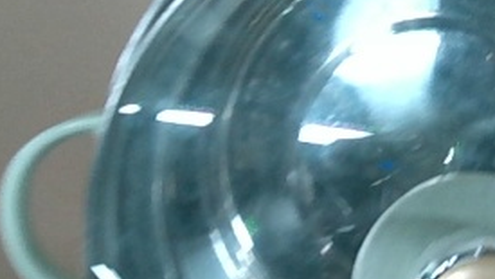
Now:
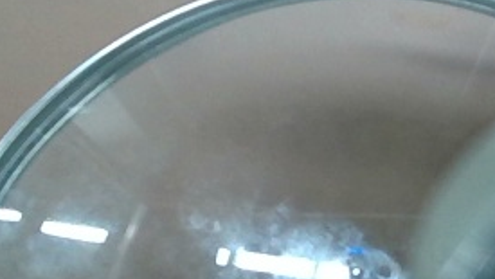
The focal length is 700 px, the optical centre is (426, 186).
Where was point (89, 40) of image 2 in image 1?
out of view
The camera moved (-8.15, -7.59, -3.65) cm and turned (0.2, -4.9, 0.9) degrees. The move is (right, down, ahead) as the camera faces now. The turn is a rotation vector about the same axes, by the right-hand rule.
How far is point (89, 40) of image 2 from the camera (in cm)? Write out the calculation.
Match in image 1: out of view, so can't triangulate
Depth ≈ 36.6 cm
